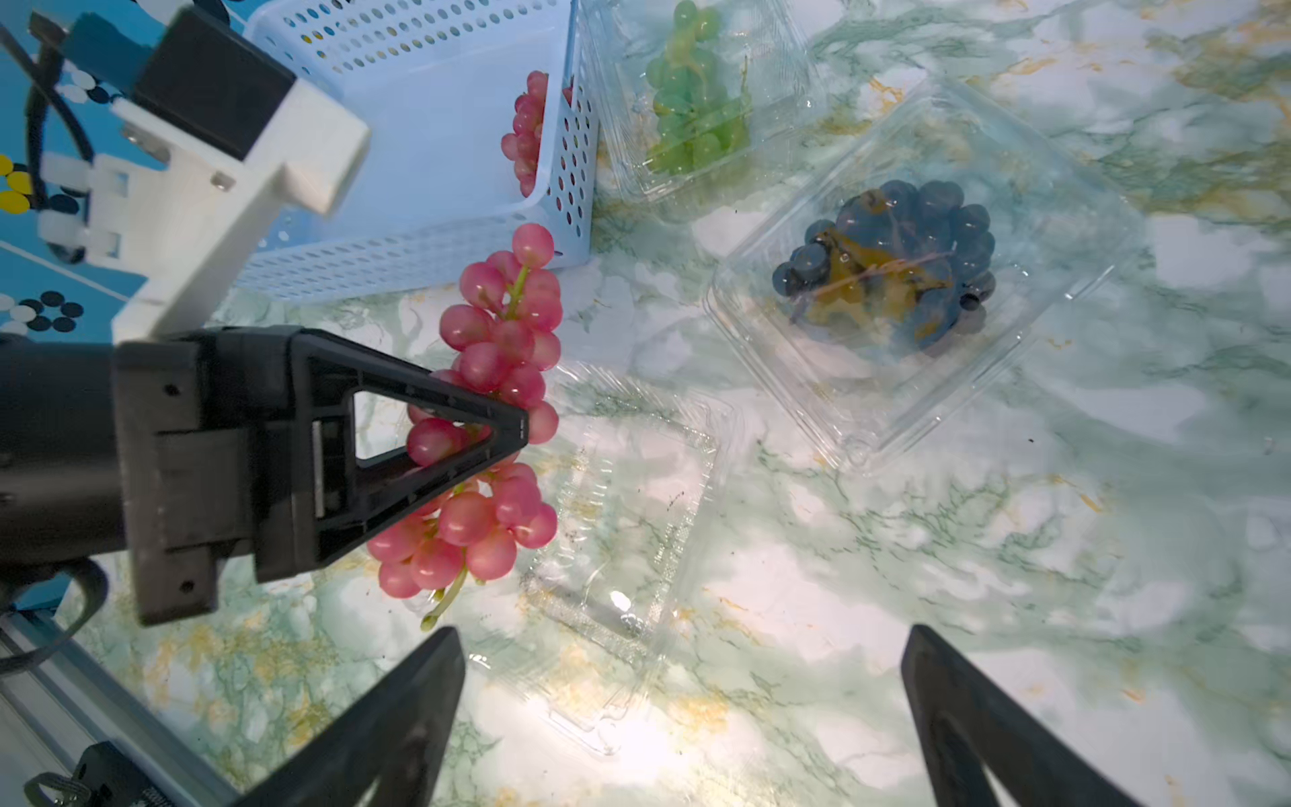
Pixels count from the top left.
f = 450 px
The span of the container at pixel column 876, row 348 from edge to edge is 223 millimetres.
Between the basket at pixel column 427, row 65 and the container at pixel column 876, row 348, the nearer to the camera turns out to be the container.
